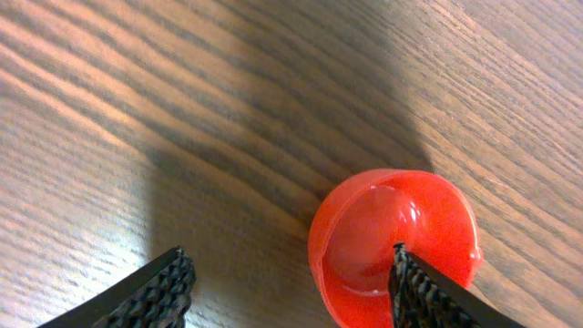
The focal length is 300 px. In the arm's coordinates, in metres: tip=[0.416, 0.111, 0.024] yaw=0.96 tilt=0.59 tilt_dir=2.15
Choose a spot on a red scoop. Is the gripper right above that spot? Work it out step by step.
Red scoop: pixel (389, 206)
Spot straight below the gripper: (272, 248)
Error right in the picture ≈ 0.049 m
Error up in the picture ≈ 0.019 m
Picture right, in the arm's axes = (cos(yaw), sin(yaw)) = (cos(0.96), sin(0.96)) = (0.574, 0.819)
Picture up, in the arm's axes = (-sin(yaw), cos(yaw)) = (-0.819, 0.574)
Move = error right × picture right + error up × picture up = 0.049 × (0.574, 0.819) + 0.019 × (-0.819, 0.574) = (0.013, 0.051) m
New position = tip + move = (0.416, 0.111) + (0.013, 0.051) = (0.429, 0.162) m
Distance to move = √(0.013² + 0.051²) = 0.053 m
Lined up (within 0.02 m)? 0.053 ≥ 0.02, so no
